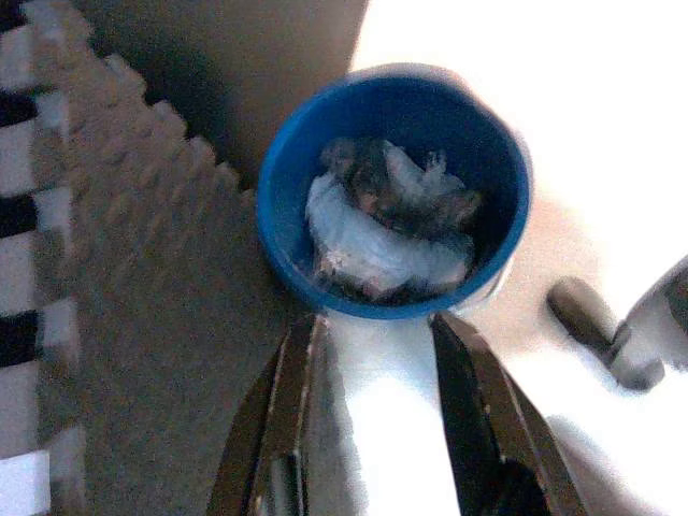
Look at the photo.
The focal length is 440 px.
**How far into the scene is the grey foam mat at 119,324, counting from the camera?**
8.7 in

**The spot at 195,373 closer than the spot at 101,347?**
no

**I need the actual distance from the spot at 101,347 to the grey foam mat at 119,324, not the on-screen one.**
0.8 in

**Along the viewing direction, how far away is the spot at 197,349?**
11.7 in

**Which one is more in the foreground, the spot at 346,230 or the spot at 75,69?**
the spot at 75,69

